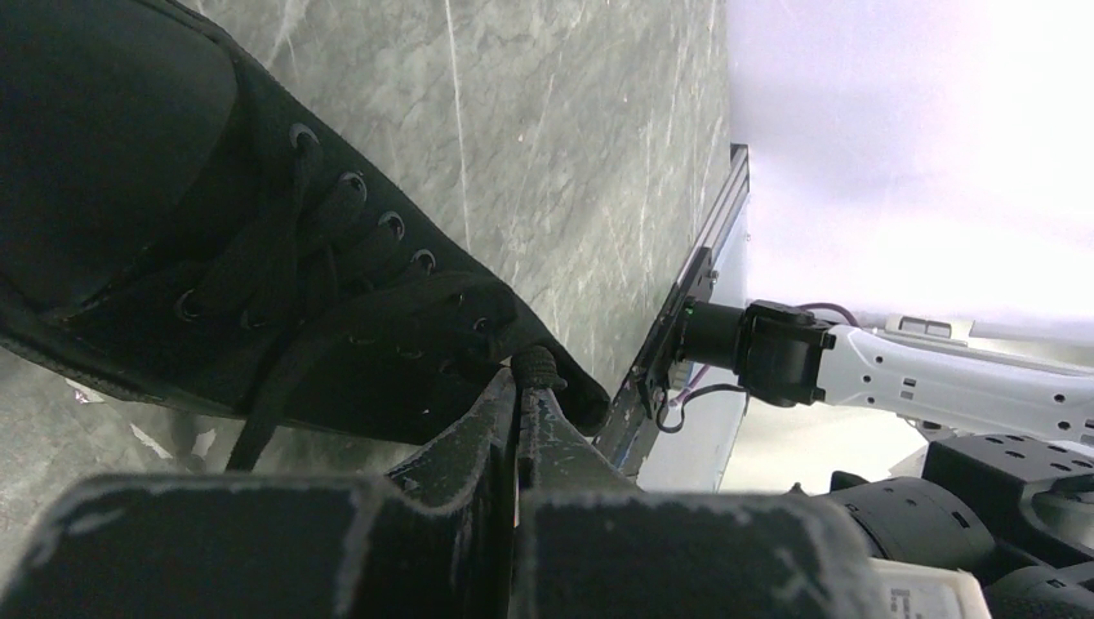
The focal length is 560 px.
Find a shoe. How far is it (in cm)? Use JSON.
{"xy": [238, 284], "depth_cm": 13.1}
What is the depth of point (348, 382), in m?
0.177
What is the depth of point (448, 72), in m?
0.239
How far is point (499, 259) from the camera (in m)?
0.296
